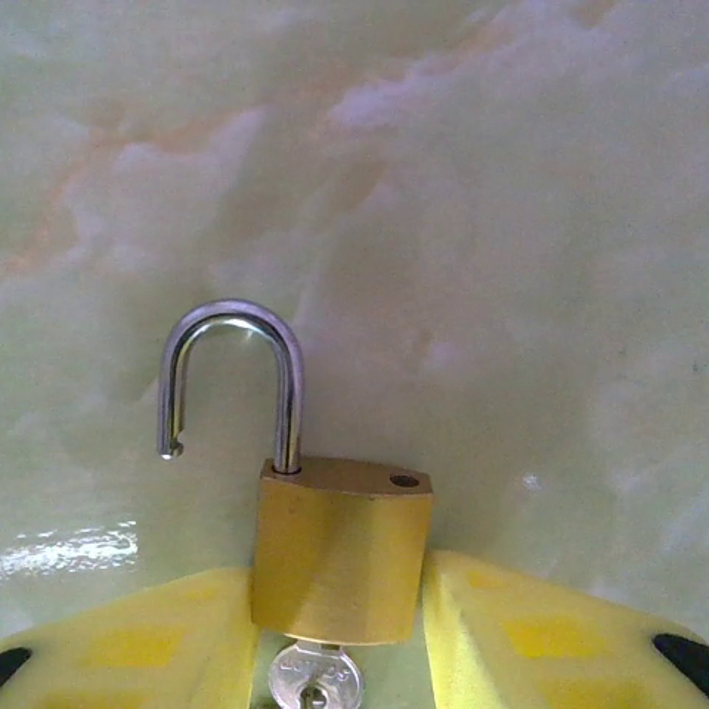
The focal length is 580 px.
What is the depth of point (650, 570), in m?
0.095
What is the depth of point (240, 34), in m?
0.076
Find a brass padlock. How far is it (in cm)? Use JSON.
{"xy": [341, 544], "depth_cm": 8.0}
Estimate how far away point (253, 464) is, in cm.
8.9
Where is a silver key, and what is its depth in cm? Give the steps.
Pixel: (313, 683)
Edge pixels: (269, 675), (361, 675)
Apparent size = 361 − 269 = 92 px
Actual size ≈ 1.5 cm
Distance = focal length × actual size ÷ apparent size = 580 × 1.5 ÷ 92 = 9.5 cm
